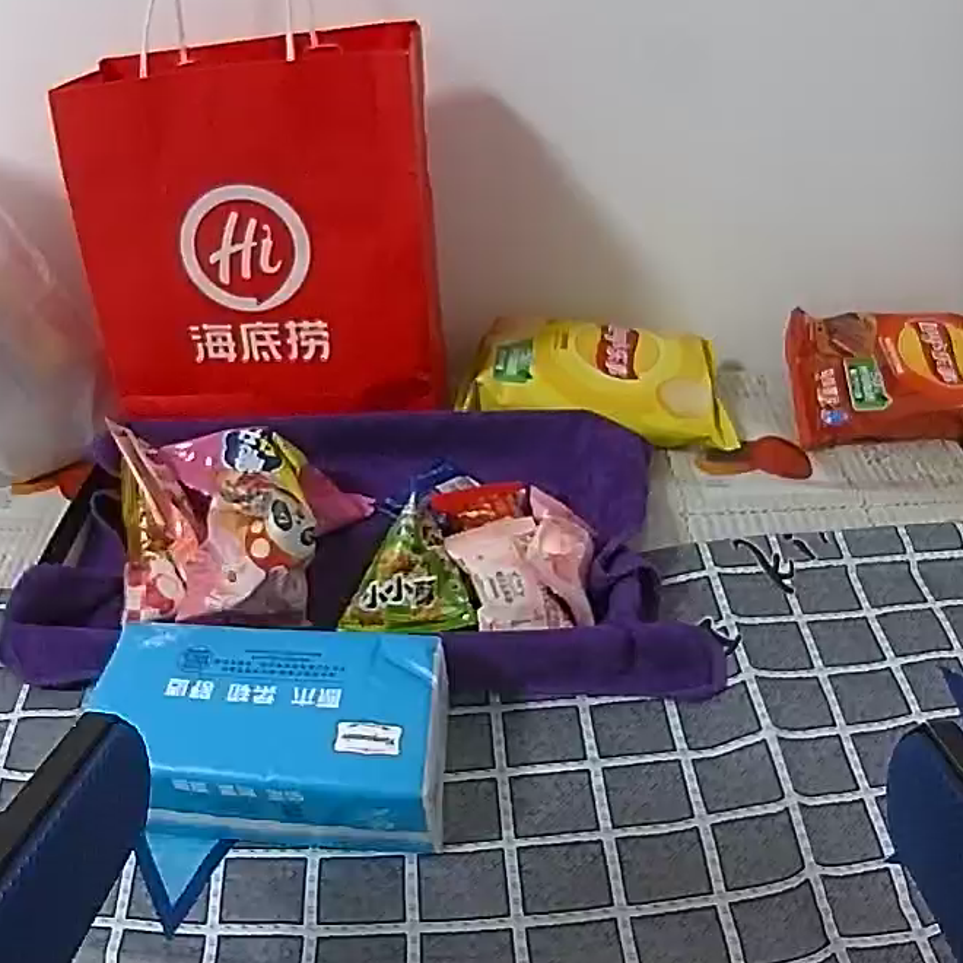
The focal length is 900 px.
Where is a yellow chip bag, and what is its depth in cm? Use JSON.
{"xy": [651, 381], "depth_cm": 61.0}
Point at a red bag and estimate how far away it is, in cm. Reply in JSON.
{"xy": [247, 190], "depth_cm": 49.9}
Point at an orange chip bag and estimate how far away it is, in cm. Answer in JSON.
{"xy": [870, 375], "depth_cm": 61.6}
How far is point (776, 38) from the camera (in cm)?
57.3
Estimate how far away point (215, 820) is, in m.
0.347
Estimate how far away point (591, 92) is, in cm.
59.4
